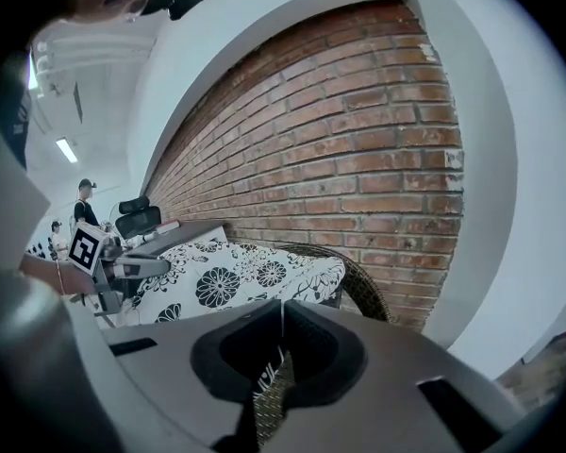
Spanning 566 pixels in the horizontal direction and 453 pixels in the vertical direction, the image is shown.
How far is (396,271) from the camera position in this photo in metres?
0.39

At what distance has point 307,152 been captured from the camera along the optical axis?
0.43 metres

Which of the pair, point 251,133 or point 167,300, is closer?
point 167,300

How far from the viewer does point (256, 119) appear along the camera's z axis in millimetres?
479

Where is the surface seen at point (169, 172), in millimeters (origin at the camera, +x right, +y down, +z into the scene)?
(-1102, -536, 1135)

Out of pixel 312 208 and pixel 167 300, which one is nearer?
pixel 167 300

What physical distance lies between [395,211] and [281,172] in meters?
0.39

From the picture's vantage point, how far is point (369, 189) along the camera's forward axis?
0.36m

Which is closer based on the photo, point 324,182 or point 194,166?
point 324,182

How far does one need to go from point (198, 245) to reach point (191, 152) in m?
0.84

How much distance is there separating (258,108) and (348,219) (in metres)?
0.52

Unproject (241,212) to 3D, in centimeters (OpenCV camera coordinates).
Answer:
(-20.6, -6.9, 70.0)

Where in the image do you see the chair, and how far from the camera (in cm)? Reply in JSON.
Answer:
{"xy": [363, 277], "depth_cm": 30.9}

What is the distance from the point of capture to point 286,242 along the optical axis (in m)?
0.60

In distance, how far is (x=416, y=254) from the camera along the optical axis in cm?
33.5

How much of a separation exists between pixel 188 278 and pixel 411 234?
1.880 ft

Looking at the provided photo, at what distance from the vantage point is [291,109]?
400 millimetres

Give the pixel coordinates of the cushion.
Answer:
(222, 277)

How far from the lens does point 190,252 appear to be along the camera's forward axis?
0.28m
